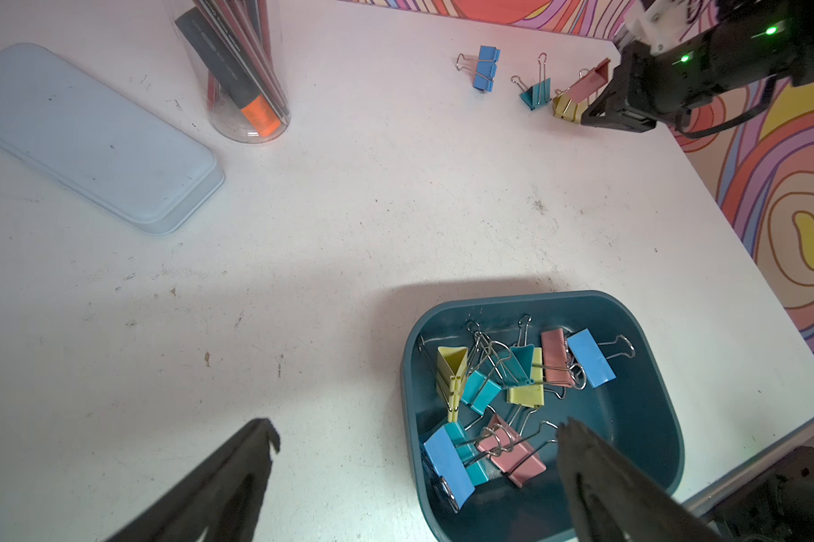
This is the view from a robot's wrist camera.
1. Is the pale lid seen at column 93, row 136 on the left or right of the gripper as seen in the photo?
left
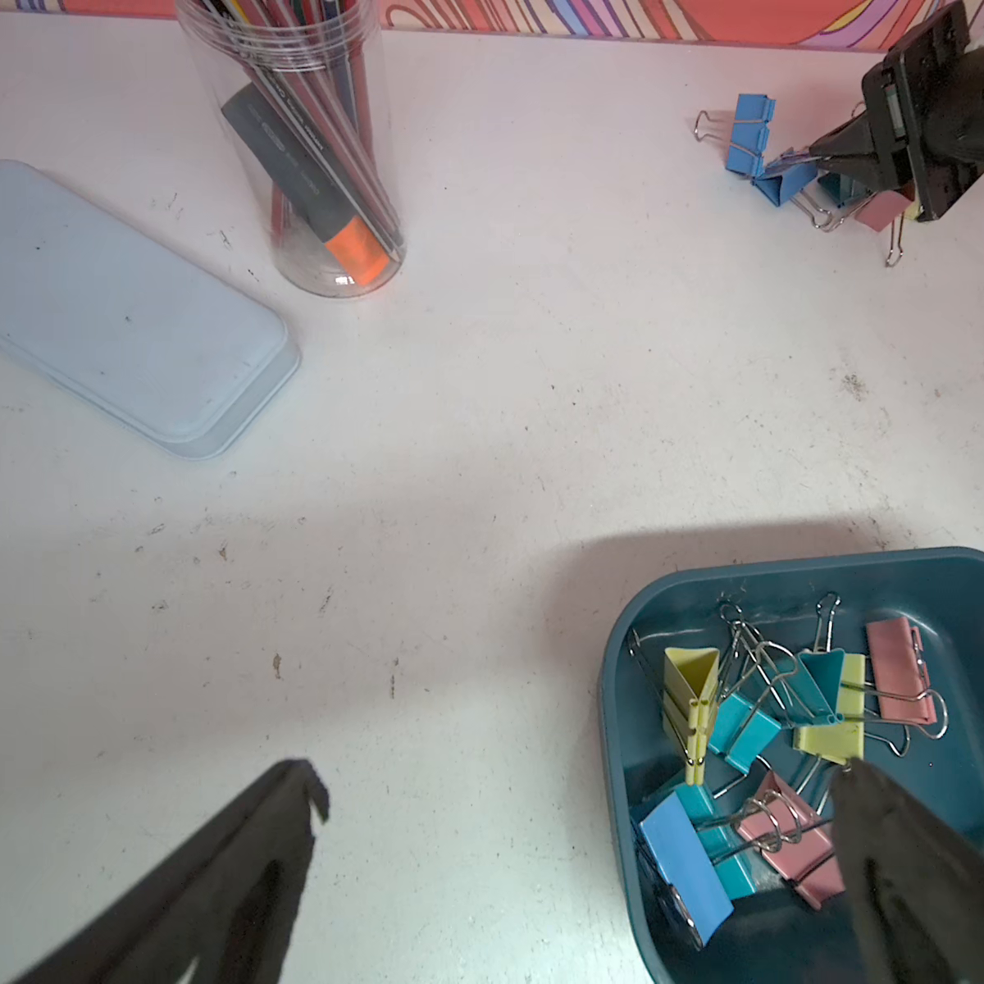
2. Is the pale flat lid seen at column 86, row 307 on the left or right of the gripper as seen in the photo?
left
